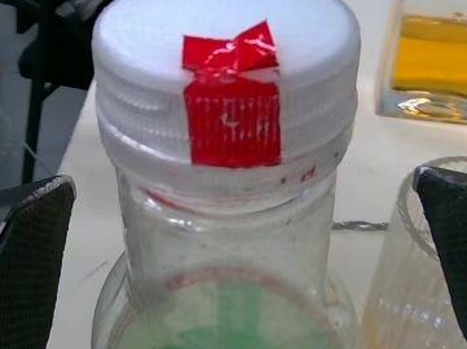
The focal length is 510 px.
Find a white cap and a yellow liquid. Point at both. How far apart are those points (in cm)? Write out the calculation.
White cap: at (141, 78), depth ≈ 5.9 cm
Yellow liquid: at (446, 56), depth ≈ 35.0 cm
Gap in the image plane ≈ 18.8 cm
Depth gap = 35.0 - 5.9 = 29.1 cm
Distance = √(gap in the image plane² + depth gap²) = √(18.8² + 29.1²) = 34.6 cm
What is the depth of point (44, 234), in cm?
8.4
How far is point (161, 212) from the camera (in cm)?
7.8
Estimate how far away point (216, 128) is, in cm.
5.9
